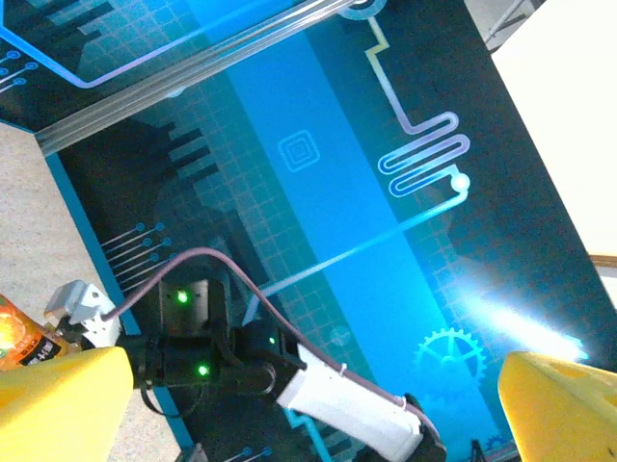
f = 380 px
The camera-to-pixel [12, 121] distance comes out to 71.3cm.
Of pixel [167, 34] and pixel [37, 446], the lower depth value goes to pixel [37, 446].
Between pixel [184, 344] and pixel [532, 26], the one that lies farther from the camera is pixel [532, 26].
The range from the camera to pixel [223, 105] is 80.8cm.
